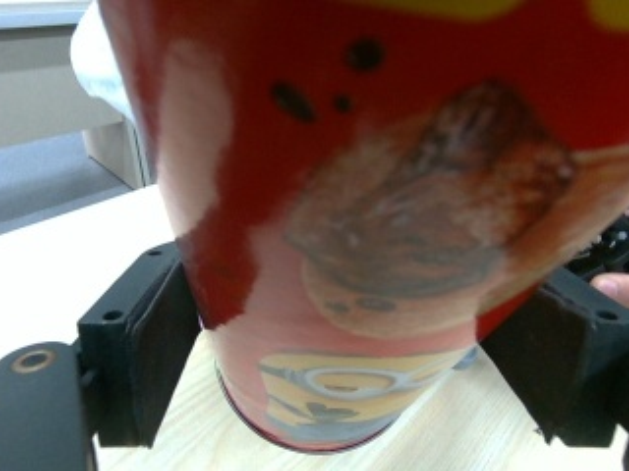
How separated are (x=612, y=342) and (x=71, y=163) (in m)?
2.30

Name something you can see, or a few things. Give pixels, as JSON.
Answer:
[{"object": "can", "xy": [376, 226]}]

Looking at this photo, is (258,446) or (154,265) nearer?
(154,265)

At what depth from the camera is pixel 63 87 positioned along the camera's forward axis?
4.615 feet

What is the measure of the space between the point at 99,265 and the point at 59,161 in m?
1.94

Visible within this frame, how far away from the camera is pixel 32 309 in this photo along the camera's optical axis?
1.119 ft

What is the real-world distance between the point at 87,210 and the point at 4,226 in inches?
54.88

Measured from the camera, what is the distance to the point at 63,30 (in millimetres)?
1337

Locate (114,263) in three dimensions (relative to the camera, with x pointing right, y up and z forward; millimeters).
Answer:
(-190, -27, 396)

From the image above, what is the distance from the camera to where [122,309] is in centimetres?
7.0

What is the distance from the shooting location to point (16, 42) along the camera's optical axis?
1.27m

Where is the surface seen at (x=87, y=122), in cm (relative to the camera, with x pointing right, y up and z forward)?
(-82.8, 41.2, 151.3)

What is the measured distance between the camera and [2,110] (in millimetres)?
1321

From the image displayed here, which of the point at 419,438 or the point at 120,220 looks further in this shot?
the point at 120,220

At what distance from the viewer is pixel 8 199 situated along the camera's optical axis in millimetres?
1697

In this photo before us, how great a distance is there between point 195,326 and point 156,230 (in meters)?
0.38

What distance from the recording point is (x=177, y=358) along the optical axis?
0.09m
